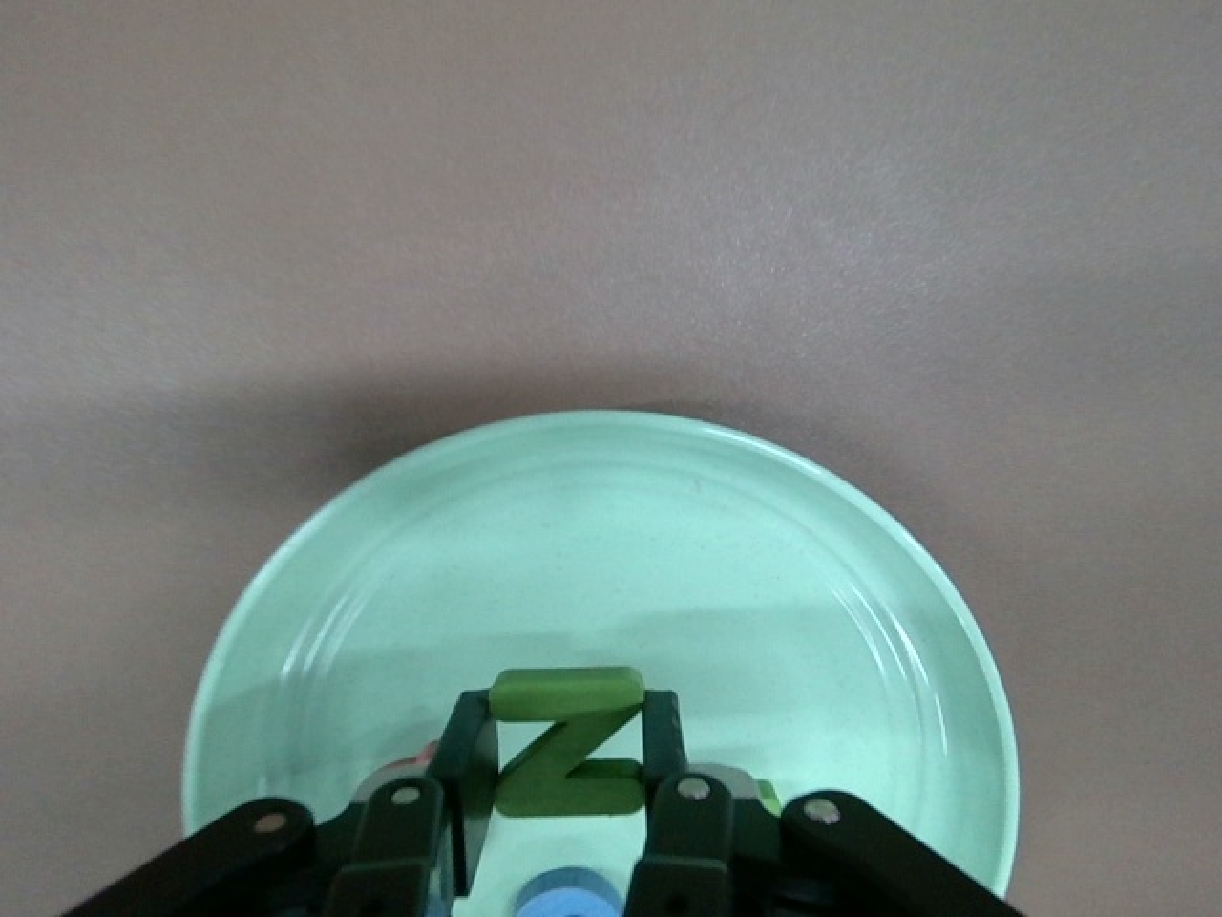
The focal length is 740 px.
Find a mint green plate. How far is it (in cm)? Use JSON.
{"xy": [680, 549], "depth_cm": 18.5}
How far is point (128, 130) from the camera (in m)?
0.176
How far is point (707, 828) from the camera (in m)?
0.106
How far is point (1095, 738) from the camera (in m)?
0.197
